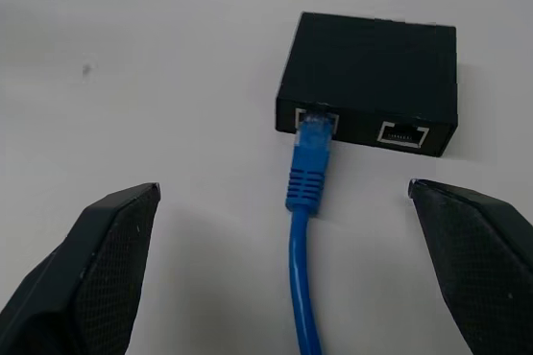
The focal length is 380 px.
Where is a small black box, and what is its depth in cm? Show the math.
Position in the image: (380, 74)
Endpoints: (286, 66), (456, 93)
Size in pixels = sqrt((456 - 286)**2 + (93 - 66)**2) = 172 px
Physical size ~ 5.7 cm
Depth = focal length * physical size / size in pixels = 380 * 5.7 / 172 = 12.6 cm
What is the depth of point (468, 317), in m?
0.074
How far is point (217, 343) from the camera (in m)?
0.102
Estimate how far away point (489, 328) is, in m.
0.067
